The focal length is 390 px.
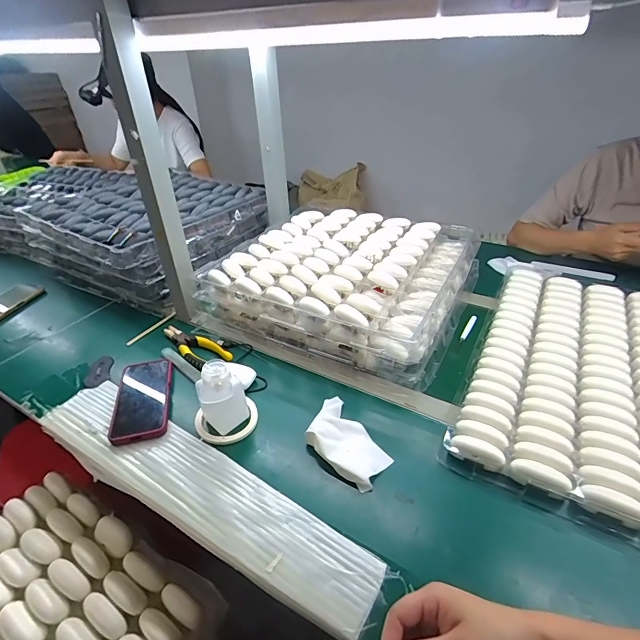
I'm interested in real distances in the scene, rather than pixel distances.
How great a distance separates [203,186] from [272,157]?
9.90 inches

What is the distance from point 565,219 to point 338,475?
0.90 metres

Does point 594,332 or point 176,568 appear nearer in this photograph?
point 176,568

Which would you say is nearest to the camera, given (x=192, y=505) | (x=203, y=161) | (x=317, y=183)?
(x=192, y=505)

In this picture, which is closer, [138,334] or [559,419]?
[559,419]

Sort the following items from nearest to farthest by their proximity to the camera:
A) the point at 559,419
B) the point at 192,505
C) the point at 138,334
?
1. the point at 192,505
2. the point at 559,419
3. the point at 138,334

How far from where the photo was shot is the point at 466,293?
0.84 metres

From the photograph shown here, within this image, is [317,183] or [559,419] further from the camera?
[317,183]

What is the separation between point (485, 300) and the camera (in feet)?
2.72

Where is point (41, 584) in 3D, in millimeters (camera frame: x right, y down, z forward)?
(-371, 351, 515)

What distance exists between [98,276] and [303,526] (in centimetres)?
70.1

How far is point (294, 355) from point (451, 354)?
0.939ft

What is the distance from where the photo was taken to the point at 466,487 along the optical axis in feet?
1.62

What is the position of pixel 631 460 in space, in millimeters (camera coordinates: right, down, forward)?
(388, 176, 483)

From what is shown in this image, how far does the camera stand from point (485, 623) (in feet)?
1.05

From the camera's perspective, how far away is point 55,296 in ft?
2.99

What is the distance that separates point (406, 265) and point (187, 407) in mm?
474

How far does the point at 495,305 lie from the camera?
0.81 m

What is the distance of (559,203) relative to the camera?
95.5cm

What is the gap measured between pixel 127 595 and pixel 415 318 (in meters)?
0.57

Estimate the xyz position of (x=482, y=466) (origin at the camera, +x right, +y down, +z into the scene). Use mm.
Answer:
(212, 192, 505)

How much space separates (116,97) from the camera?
58.0 cm

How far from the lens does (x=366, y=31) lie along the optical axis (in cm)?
43.5
